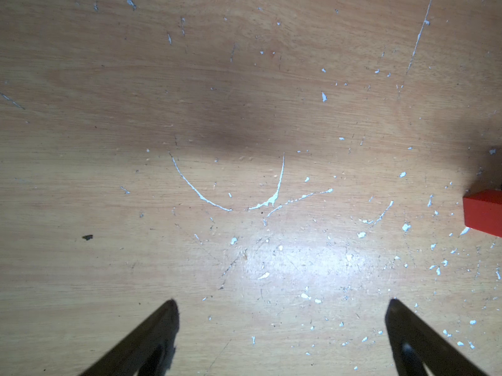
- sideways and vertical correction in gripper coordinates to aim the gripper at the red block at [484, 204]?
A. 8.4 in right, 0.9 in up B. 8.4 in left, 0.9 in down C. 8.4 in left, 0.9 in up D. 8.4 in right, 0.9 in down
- D
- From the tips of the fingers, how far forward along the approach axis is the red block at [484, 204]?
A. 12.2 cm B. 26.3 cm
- A
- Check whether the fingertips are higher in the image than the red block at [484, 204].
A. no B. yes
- A
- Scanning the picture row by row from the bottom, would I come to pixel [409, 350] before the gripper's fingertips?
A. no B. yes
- B
